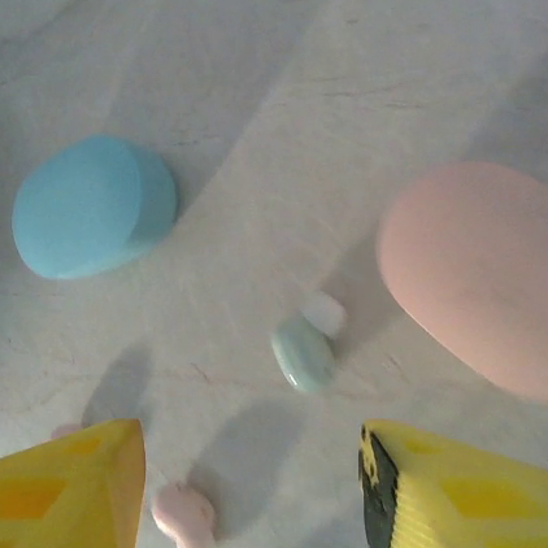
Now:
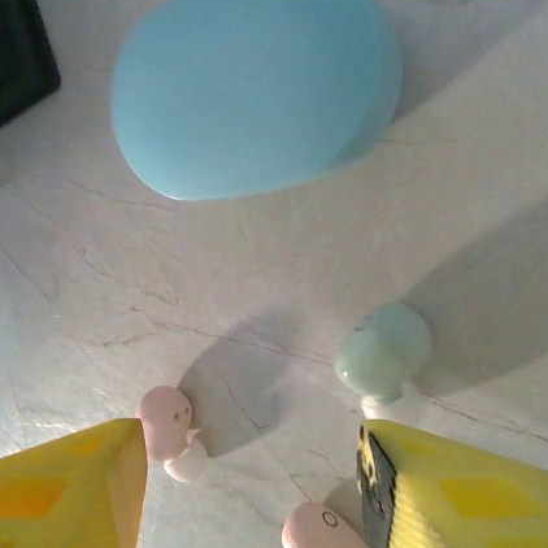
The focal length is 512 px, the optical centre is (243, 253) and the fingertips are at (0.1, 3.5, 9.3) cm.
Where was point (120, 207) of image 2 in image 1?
[29, 301]
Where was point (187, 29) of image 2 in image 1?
[48, 179]
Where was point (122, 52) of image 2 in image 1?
[17, 198]
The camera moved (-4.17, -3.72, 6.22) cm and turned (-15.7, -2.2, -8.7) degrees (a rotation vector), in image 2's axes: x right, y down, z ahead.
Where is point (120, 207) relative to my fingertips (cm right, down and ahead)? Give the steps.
Match in image 1: (29, 301)
Lens distortion: small
With the camera's turn undone = (29, 301) rotated by (15.7, 2.2, 8.7) degrees = (54, 128)
Disparity in y = 128 - 207 = -79 px
Pixels from centre = 128 - 253 = -125 px
Depth = (focal length · move down - pixels from centre · move ahead) / disparity = (512 · (-3.72) - (-125) · 6.22) / (-79) = (-1904.64 - (-777.5)) / (-79) = -1127.14 / (-79) = 14.3 cm
Right of the camera = (x - centre x) · depth / focal length = (120 - 243) · 14.3 / 512 = -3.4 cm
Down from the camera = (y - centre y) · depth / focal length = (207 - 253) · 14.3 / 512 = -1.3 cm
From the fingertips = (right, down, depth) - fingertips = (-3.4, -1.3, 14.3) - (0.1, 3.5, 9.3) = (-3.5, -4.8, 5.0) cm
Is that point where the fingertips would close? no
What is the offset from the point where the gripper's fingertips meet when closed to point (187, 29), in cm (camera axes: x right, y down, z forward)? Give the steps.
Match in image 1: (48, 179)
Lens distortion: small
With the camera's turn undone = (48, 179) rotated by (15.7, 2.2, 8.7) degrees = (79, -2)
Disparity in x = 79 - 187 = -108 px
Pixels from centre = 79 - 243 = -164 px
Depth = (focal length · move right - pixels from centre · move ahead) / disparity = (512 · (-4.17) - (-164) · 6.22) / (-108) = (-2135.04 - (-1020.08)) / (-108) = -1114.96 / (-108) = 10.3 cm
Right of the camera = (x - centre x) · depth / focal length = (187 - 243) · 10.3 / 512 = -1.1 cm
Down from the camera = (y - centre y) · depth / focal length = (29 - 253) · 10.3 / 512 = -4.5 cm
From the fingertips = (right, down, depth) - fingertips = (-1.1, -4.5, 10.3) - (0.1, 3.5, 9.3) = (-1.2, -8.0, 1.0) cm
Is that point where the fingertips would close? no
